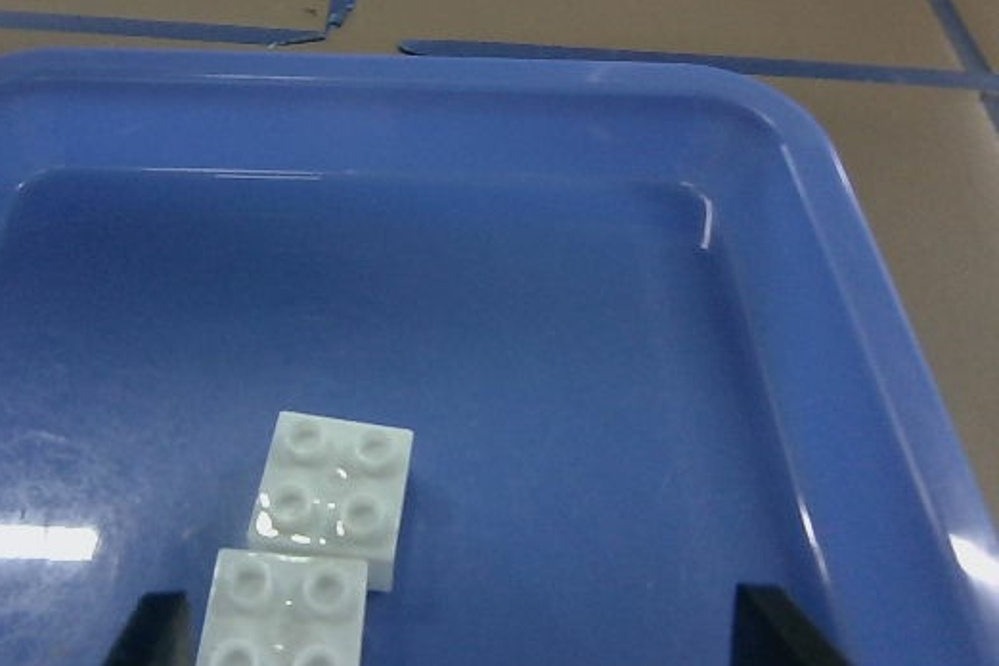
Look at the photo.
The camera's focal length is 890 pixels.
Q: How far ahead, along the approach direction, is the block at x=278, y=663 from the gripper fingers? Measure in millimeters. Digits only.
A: 16
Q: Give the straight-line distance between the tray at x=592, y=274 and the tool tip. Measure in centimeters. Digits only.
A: 13.0
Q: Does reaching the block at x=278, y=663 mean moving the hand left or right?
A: left
